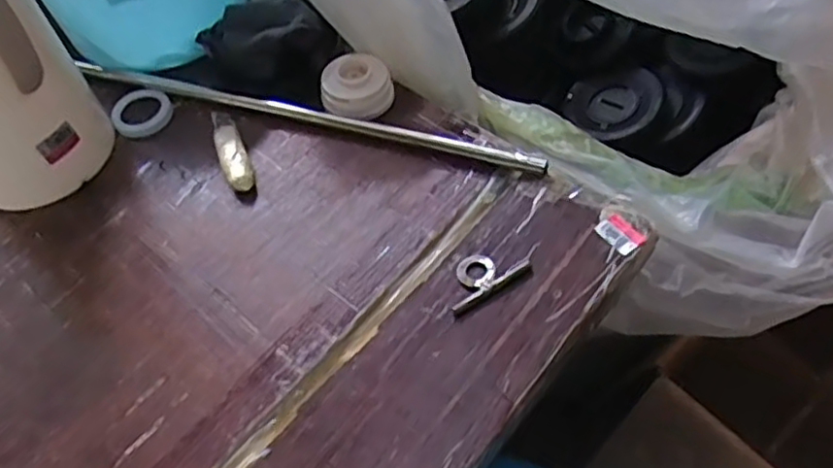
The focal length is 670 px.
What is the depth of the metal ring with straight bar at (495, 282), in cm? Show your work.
Endpoints: (451, 309), (529, 258)
True size ≈ 7.1 cm
Size in the image = √((529 - 451)² + (309 - 258)²) = 93 px
Distance from the camera = focal length · true size / size in the image = 670 · 7.1 / 93 = 51.2 cm
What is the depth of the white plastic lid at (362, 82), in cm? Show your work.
Endpoints: (320, 86), (394, 86)
True size ≈ 6.9 cm
Size in the image = 394 - 320 = 74 px
Distance from the camera = focal length · true size / size in the image = 670 · 6.9 / 74 = 62.5 cm
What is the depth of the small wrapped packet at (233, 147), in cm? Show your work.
Endpoints: (214, 111), (247, 192)
True size ≈ 8.0 cm
Size in the image = √((247 - 214)² + (192 - 111)²) = 87 px
Distance from the camera = focal length · true size / size in the image = 670 · 8.0 / 87 = 61.6 cm
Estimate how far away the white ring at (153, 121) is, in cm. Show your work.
Endpoints: (110, 113), (173, 113)
True size ≈ 6.1 cm
Size in the image = 173 - 110 = 63 px
Distance from the camera = focal length · true size / size in the image = 670 · 6.1 / 63 = 64.9 cm
